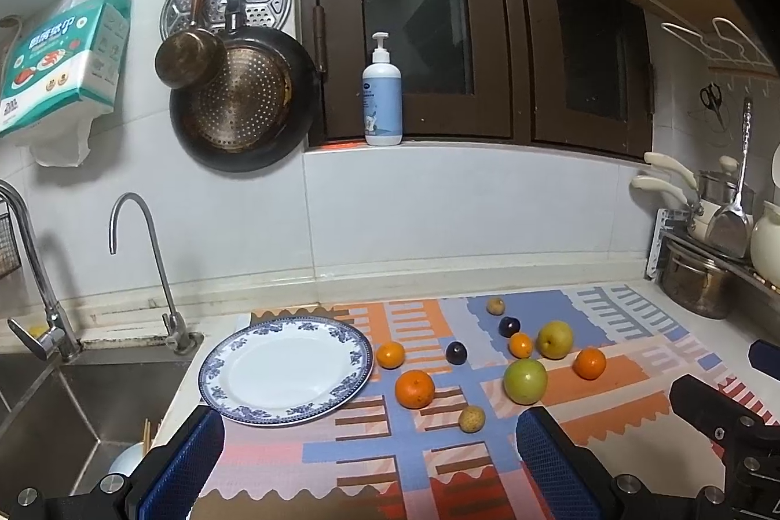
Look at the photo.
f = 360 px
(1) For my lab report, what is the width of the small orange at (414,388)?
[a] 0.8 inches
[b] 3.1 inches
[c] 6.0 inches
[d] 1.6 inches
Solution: [d]
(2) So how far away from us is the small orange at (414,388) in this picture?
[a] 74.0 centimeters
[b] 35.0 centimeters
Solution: [b]
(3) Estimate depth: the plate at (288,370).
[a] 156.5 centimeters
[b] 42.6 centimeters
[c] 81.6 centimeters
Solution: [b]
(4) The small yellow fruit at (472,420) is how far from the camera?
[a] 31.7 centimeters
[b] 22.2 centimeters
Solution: [a]
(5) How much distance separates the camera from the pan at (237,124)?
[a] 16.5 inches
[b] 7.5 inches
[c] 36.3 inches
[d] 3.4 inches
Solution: [a]
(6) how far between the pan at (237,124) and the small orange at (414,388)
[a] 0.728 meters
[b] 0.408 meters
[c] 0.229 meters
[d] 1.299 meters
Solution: [b]
